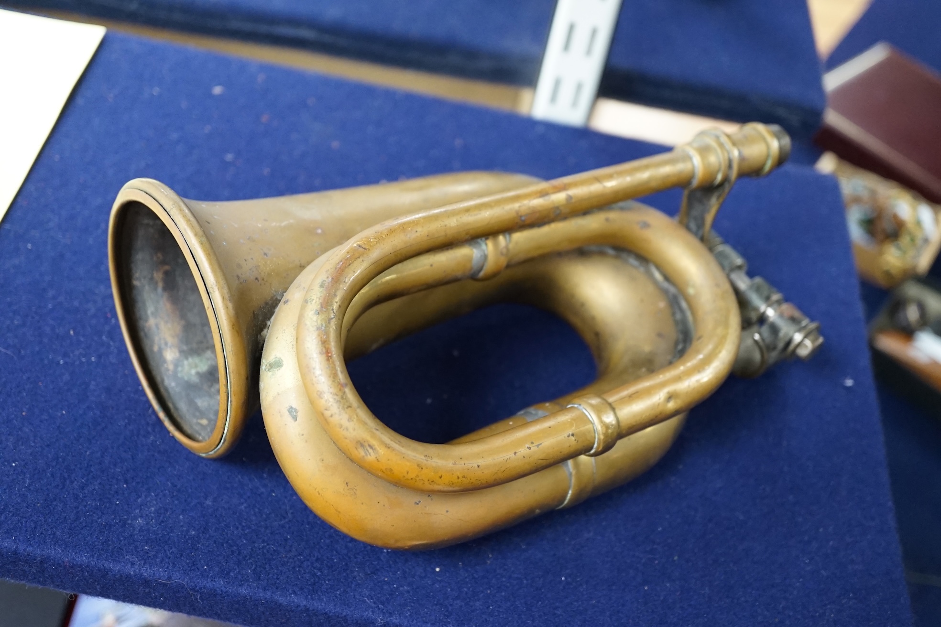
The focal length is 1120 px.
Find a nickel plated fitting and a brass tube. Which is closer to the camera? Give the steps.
Nickel plated fitting: at (764, 317), depth ≈ 43.9 cm
Brass tube: at (500, 219), depth ≈ 37.6 cm
Comparison: 37.6 < 43.9
Closer: brass tube
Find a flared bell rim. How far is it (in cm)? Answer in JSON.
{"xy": [212, 307], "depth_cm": 35.4}
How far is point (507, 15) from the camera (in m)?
0.601
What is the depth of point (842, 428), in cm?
47.0
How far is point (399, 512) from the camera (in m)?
0.361
